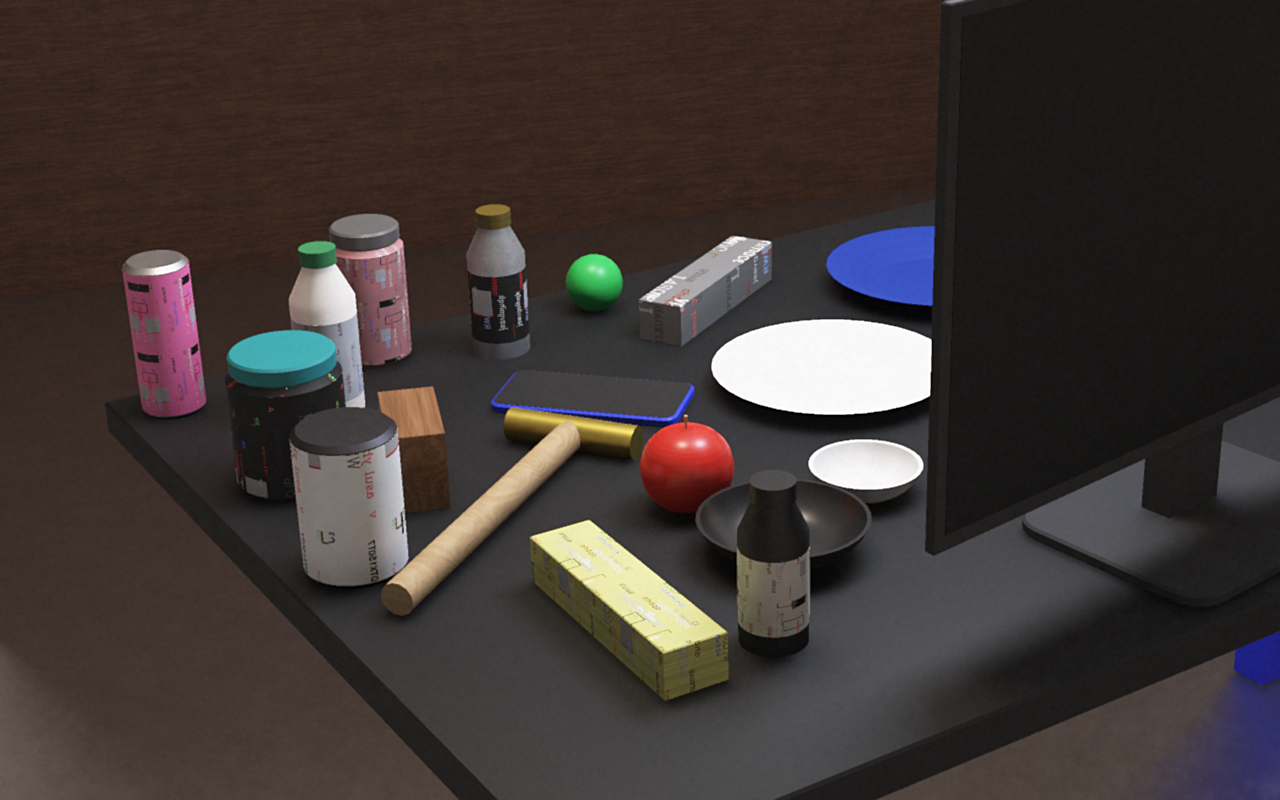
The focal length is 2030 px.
Of the hammer at pixel (x=509, y=493) and the spot at (x=120, y=611), the camera is closer to the hammer at pixel (x=509, y=493).
The z-distance from the camera to the can at pixel (x=164, y=334) is 1.66 meters.
Ranking the spot at (x=1238, y=44) and the box at pixel (x=700, y=294) by depth, the farther comes out as the box at pixel (x=700, y=294).
Going straight from the monitor at pixel (x=1108, y=285) to the hammer at pixel (x=509, y=493) covers 0.46 meters.
The monitor at pixel (x=1108, y=285) has a depth from the camera of 1.31 meters.
The can at pixel (x=164, y=334) and the box at pixel (x=700, y=294) are 0.47 meters apart.
How much farther the spot at (x=893, y=365) is than the spot at (x=1118, y=301) from the camera: 0.42 meters.
